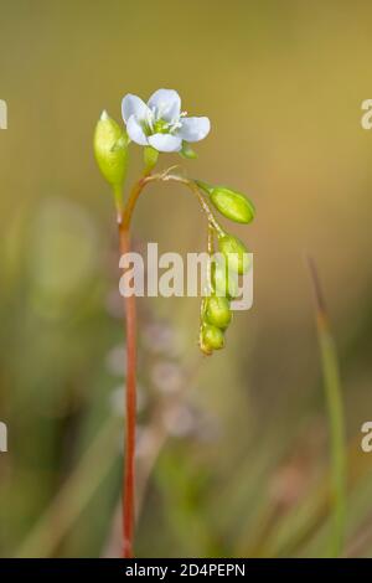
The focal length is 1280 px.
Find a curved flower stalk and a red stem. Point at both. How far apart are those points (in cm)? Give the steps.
Curved flower stalk: at (221, 272), depth ≈ 9.8 cm
Red stem: at (129, 382), depth ≈ 10.0 cm
Gap across the image ≈ 1.1 cm
Depth gap = 10.0 − 9.8 = 0.2 cm
Total distance = √(gap across the image² + depth gap²) = √(1.1² + 0.2²) = 1.1 cm
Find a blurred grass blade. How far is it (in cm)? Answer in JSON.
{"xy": [334, 413], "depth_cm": 10.9}
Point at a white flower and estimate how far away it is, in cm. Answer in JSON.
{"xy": [161, 122], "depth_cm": 10.2}
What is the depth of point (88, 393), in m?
0.141
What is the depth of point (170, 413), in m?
0.129
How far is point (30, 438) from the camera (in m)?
0.134
